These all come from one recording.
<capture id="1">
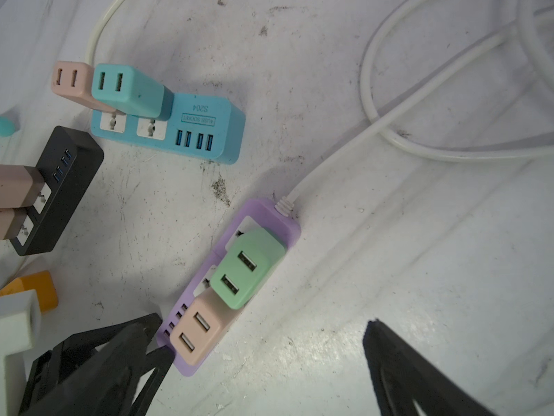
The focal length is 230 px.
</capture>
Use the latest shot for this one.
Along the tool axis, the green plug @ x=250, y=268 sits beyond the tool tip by 0.06 m.
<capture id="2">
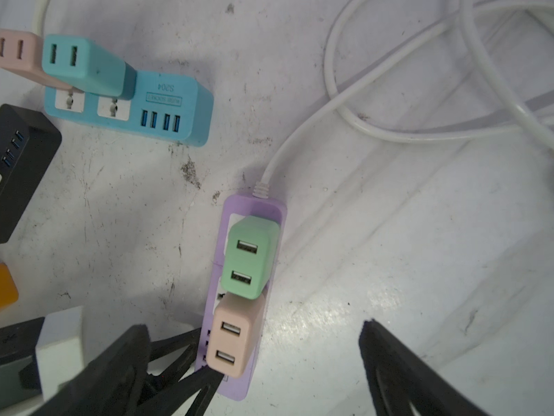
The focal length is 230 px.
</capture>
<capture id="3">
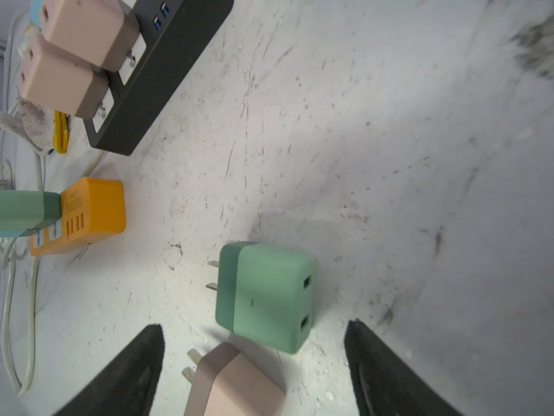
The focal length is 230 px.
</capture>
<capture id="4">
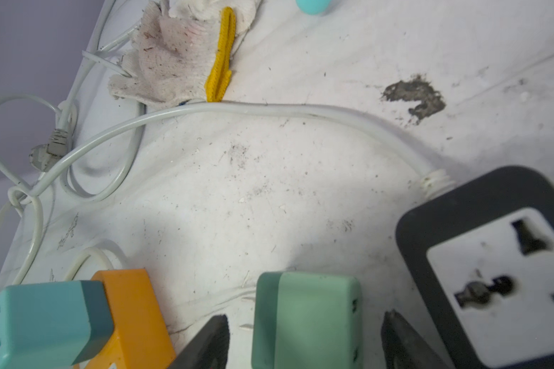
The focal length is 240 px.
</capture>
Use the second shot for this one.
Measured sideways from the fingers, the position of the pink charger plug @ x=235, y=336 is 0.01 m left.
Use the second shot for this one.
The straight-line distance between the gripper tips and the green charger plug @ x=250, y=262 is 0.06 m.
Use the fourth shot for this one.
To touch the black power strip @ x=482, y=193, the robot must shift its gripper 0.06 m right, 0.05 m up and 0.01 m forward.
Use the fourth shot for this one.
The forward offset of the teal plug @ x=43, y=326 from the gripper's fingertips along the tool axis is 0.02 m.
